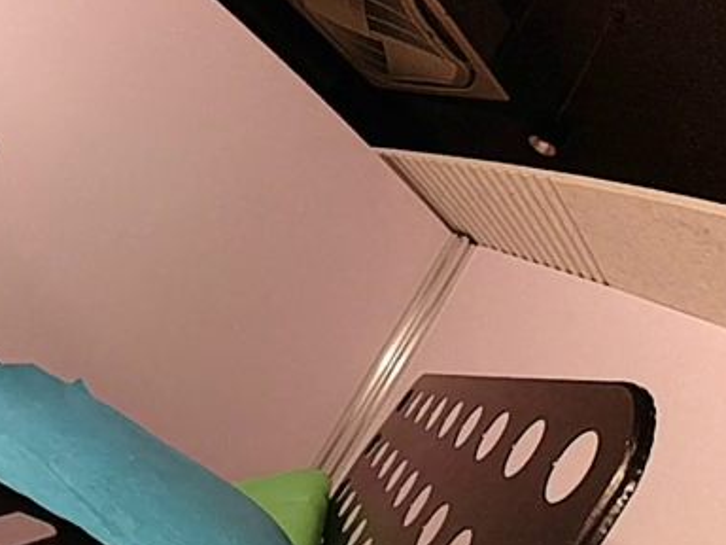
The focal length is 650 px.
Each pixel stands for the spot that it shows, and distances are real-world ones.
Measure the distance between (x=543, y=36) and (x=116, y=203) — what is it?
2685mm

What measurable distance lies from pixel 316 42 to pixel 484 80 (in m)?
1.02

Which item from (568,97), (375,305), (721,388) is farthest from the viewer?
(568,97)

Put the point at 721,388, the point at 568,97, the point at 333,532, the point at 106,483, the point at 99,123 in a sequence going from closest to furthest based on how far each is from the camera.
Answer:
1. the point at 106,483
2. the point at 333,532
3. the point at 99,123
4. the point at 721,388
5. the point at 568,97

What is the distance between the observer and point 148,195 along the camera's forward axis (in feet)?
2.14

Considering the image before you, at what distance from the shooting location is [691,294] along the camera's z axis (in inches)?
26.33

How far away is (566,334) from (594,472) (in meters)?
0.70

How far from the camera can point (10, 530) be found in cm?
63.4

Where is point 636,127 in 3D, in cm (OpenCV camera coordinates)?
(130.3, -70.3, 285.0)

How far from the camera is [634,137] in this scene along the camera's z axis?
9.441 ft

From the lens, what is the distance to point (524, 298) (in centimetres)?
87.7

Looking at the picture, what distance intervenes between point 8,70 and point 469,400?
505 millimetres

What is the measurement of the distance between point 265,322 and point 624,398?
26.50 inches

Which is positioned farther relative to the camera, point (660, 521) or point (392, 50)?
point (392, 50)

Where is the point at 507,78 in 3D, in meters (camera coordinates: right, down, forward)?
(0.661, -0.879, 2.795)

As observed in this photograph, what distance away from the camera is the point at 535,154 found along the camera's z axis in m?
3.00

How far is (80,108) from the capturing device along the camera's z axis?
58.0 cm

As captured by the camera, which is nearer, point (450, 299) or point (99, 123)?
point (99, 123)

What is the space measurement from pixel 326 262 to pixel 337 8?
238.0 centimetres

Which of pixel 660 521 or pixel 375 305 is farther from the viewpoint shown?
pixel 375 305

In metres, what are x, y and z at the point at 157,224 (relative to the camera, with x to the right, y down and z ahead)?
(-0.219, -0.054, 0.669)

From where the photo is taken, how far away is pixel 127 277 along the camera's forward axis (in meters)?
0.66

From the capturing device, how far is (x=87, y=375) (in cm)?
65.4
